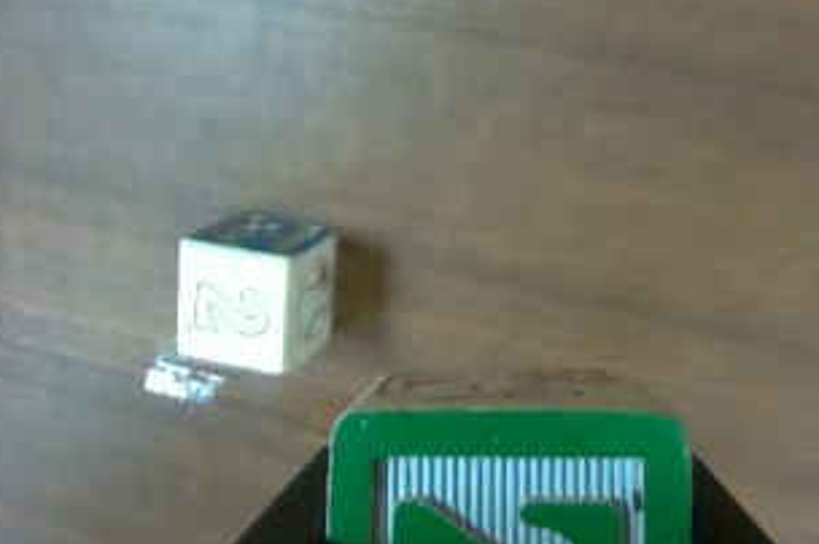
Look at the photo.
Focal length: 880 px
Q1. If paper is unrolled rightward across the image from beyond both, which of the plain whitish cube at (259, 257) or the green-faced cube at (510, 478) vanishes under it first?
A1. The plain whitish cube.

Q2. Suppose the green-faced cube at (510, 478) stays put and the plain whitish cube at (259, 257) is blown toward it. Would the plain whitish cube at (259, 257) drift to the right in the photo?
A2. Yes.

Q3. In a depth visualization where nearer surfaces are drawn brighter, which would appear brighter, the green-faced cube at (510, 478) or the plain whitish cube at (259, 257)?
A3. The green-faced cube.

